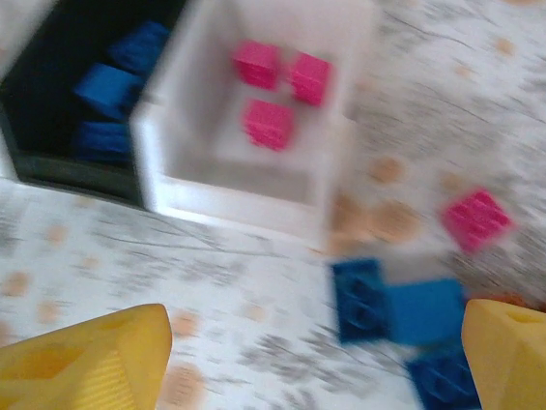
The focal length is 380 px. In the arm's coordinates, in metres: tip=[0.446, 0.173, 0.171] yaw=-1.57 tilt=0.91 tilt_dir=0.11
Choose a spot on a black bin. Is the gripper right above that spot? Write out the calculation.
Black bin: pixel (97, 18)
Where the gripper would land: (348, 346)
Offset right in the image ≈ -0.192 m
Offset up in the image ≈ 0.251 m
Image right, in the arm's axes = (cos(yaw), sin(yaw)) = (cos(-1.57), sin(-1.57)) = (0.001, -1.000)
Image up, in the arm's axes = (-sin(yaw), cos(yaw)) = (1.000, 0.001)
Move = offset right · image right + offset up · image up = -0.192 · (0.001, -1.000) + 0.251 · (1.000, 0.001) = (0.251, 0.192) m
Target = tip + move = (0.446, 0.173) + (0.251, 0.192) = (0.697, 0.365) m
Length of the move = √(0.251² + 0.192²) = 0.316 m
Lined up (within 0.02 m)? 0.316 ≥ 0.02, so no
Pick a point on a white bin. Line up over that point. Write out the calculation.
White bin: pixel (242, 183)
Where the gripper would land: (348, 346)
Offset right in the image ≈ -0.074 m
Offset up in the image ≈ 0.115 m
Image right, in the arm's axes = (cos(yaw), sin(yaw)) = (cos(-1.57), sin(-1.57)) = (0.001, -1.000)
Image up, in the arm's axes = (-sin(yaw), cos(yaw)) = (1.000, 0.001)
Move = offset right · image right + offset up · image up = -0.074 · (0.001, -1.000) + 0.115 · (1.000, 0.001) = (0.115, 0.074) m
Target = tip + move = (0.446, 0.173) + (0.115, 0.074) = (0.561, 0.247) m
Length of the move = √(0.115² + 0.074²) = 0.137 m
Lined up to begin with (within 0.02 m)? 0.137 ≥ 0.02, so no
